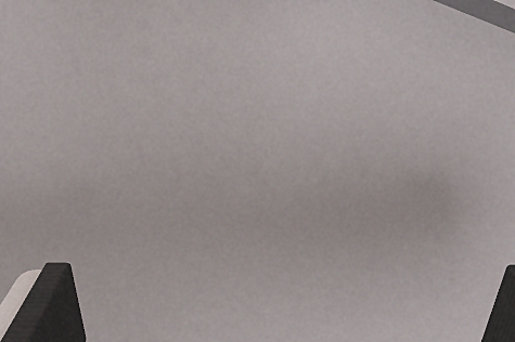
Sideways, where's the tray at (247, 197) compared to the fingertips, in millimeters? Something like 8 millimetres left.
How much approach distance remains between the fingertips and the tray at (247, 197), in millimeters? Roughly 50 millimetres ahead of the tips.
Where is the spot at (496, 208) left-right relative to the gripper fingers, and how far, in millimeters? Roughly 72 millimetres right for the spot at (496, 208).
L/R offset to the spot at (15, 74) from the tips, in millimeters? Roughly 73 millimetres left for the spot at (15, 74).
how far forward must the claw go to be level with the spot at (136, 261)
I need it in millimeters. About 42 millimetres.
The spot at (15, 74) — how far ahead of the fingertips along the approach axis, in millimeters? 55 millimetres in the pointing direction.
